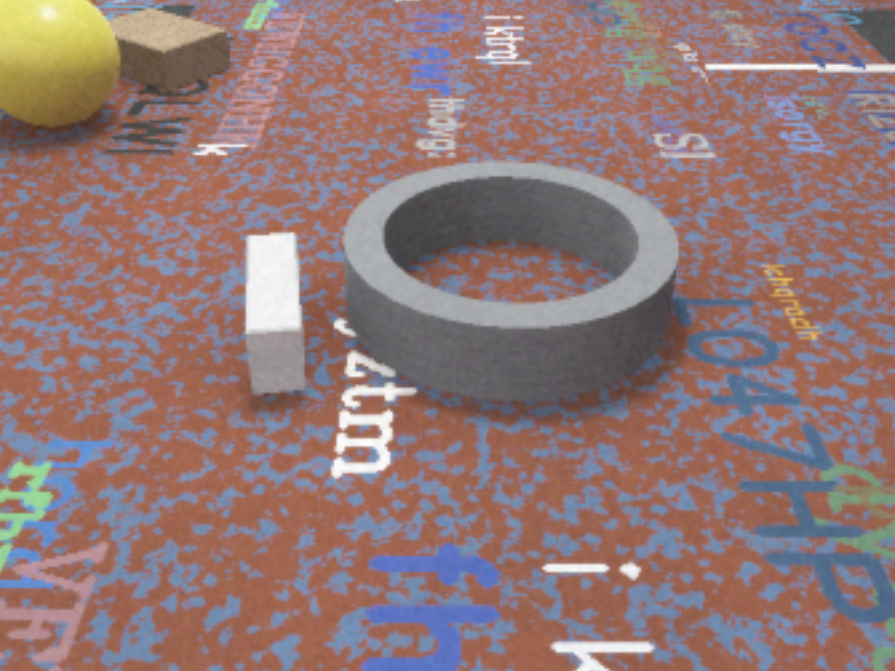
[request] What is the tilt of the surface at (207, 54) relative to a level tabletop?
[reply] 89 degrees.
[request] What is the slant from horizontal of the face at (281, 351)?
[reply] 90 degrees.
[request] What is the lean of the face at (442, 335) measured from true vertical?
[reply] 0 degrees.
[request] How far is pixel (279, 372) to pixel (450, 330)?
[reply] 1.9 inches.
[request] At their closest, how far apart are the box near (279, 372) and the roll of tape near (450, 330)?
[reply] 0.5 inches.
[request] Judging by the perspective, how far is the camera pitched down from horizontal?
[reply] 35 degrees.
